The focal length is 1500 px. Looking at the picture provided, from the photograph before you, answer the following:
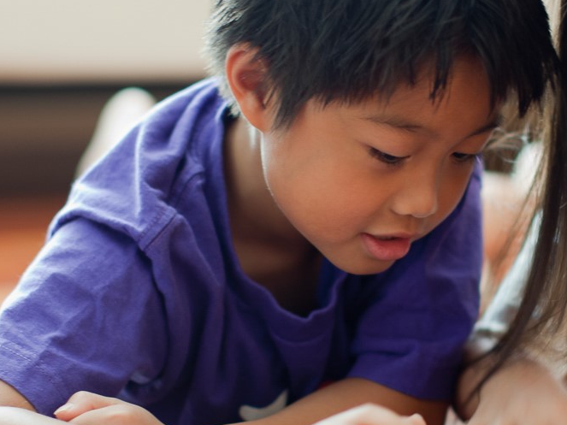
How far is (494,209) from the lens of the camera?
53.5 inches

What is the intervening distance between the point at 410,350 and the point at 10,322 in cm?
25

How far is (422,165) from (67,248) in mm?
206

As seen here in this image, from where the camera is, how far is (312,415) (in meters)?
0.88

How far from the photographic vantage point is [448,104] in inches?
31.4

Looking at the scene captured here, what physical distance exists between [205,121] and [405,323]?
0.18 metres

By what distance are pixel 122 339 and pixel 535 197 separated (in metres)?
0.29

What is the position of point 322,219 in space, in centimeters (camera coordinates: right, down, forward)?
(2, 0, 84)

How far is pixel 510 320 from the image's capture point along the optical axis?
955mm

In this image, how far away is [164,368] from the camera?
92 cm

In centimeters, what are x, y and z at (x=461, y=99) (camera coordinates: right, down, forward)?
(10, -6, 80)

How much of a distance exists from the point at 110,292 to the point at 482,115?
229 mm

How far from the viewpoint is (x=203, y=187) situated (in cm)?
91

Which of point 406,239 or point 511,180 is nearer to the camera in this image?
point 406,239

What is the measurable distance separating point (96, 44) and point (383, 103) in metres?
1.21

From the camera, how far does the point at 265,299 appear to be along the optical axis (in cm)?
91

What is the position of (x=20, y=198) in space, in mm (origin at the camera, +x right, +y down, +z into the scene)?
(-376, -19, 2192)

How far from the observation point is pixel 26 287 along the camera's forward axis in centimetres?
84

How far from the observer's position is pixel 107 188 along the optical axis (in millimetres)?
892

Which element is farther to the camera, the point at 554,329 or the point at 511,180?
the point at 511,180
